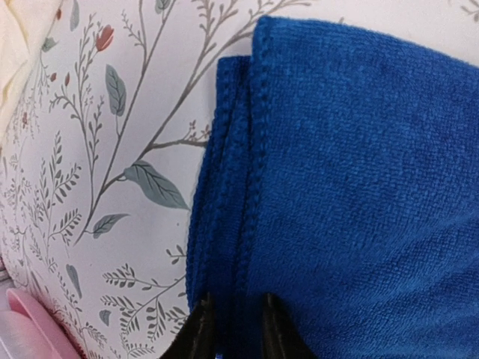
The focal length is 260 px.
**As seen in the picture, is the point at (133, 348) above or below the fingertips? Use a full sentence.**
In the picture, the point at (133, 348) is below the fingertips.

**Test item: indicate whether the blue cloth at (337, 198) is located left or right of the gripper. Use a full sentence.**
The lateral correction needed for the blue cloth at (337, 198) is to the right.

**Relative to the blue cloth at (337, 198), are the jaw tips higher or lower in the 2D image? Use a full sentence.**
In the 2D image, the jaw tips appear lower than the blue cloth at (337, 198).

